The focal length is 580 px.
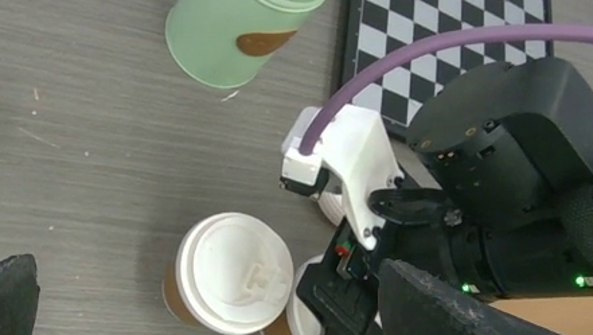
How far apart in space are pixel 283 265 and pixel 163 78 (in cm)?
22.9

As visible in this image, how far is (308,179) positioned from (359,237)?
4.5cm

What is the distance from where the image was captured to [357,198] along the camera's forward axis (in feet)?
1.074

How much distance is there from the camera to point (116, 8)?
549 millimetres

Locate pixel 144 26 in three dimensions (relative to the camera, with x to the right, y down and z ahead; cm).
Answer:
(-14.9, -13.7, 55.8)

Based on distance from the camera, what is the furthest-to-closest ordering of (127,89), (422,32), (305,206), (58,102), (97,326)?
(422,32)
(305,206)
(127,89)
(58,102)
(97,326)

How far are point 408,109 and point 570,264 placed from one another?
16.14 inches

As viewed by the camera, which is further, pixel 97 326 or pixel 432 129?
pixel 97 326

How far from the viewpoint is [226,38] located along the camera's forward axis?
0.505 m

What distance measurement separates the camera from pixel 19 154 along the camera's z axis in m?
0.457

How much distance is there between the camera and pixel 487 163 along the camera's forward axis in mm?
252

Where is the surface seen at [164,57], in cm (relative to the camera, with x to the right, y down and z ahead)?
(-12.9, -10.7, 55.8)

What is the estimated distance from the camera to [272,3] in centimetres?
46.1

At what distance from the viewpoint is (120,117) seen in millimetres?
513

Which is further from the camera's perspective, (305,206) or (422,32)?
(422,32)

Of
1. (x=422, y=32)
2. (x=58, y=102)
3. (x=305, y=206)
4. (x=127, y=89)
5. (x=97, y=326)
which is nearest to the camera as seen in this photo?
(x=97, y=326)

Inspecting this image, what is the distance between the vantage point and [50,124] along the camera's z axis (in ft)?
1.569

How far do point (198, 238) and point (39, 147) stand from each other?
0.172 m

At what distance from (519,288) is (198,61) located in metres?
0.357

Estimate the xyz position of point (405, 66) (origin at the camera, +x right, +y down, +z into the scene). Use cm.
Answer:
(12.0, -11.3, 68.9)

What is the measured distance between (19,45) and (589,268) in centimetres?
45.6

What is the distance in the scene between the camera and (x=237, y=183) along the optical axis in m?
0.551

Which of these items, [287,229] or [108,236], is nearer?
[108,236]
